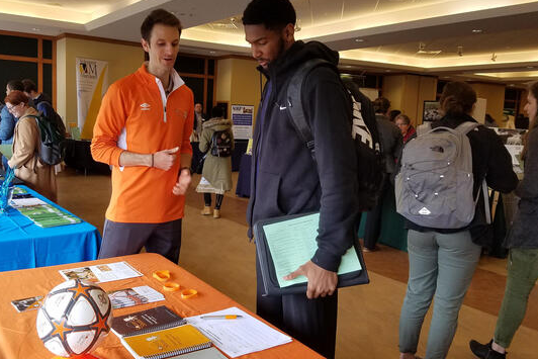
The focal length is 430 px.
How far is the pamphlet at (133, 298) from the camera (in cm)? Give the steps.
Edge pixels: (111, 304), (162, 294)
Real size ≈ 15.5 cm
Apparent size = √((162 - 111)² + (304 - 294)²) = 52 px
Depth = focal length × real size / apparent size = 430 × 15.5 / 52 = 128.2 cm
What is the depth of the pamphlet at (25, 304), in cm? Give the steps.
Edge pixels: (11, 304), (42, 299)
Real size ≈ 8.8 cm
Apparent size = √((42 - 11)² + (304 - 299)²) = 31 px
Depth = focal length × real size / apparent size = 430 × 8.8 / 31 = 122.1 cm
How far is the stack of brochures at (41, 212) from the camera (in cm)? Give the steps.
Edge pixels: (13, 199), (72, 225)
Real size ≈ 34.6 cm
Apparent size = √((72 - 13)² + (225 - 199)²) = 64 px
Depth = focal length × real size / apparent size = 430 × 34.6 / 64 = 232.5 cm
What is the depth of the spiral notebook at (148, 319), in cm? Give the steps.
Edge pixels: (111, 329), (178, 314)
Real size ≈ 17.5 cm
Apparent size = √((178 - 111)² + (329 - 314)²) = 69 px
Depth = focal length × real size / apparent size = 430 × 17.5 / 69 = 109.1 cm
